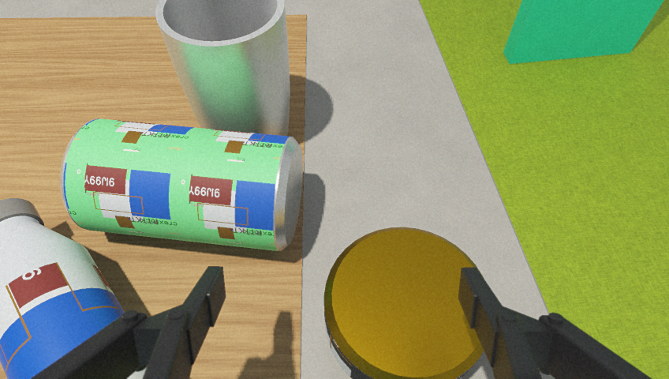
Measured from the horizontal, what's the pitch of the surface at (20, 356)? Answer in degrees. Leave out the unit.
29
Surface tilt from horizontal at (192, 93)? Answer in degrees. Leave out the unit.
87
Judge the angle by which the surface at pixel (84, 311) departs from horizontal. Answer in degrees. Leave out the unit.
36
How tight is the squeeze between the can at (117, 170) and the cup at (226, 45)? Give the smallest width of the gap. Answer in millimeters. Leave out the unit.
8
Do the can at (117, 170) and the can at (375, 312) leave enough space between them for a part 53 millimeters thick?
No.
